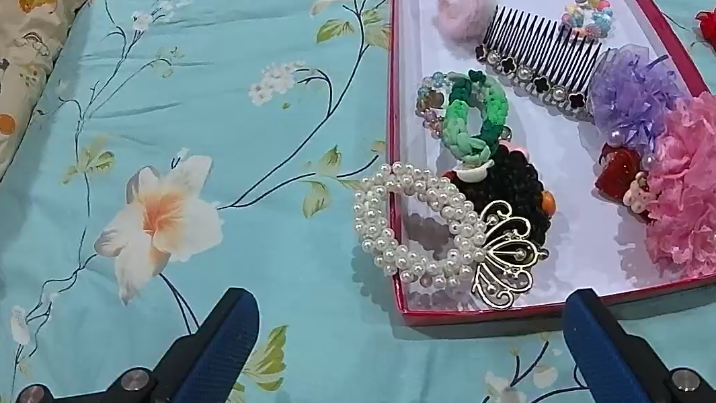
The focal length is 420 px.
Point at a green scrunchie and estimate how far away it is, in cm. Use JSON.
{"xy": [476, 89], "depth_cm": 25.3}
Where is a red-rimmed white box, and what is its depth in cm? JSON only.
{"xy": [595, 243], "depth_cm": 20.4}
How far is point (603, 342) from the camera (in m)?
0.084
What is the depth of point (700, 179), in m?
0.158
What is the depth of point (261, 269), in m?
0.211
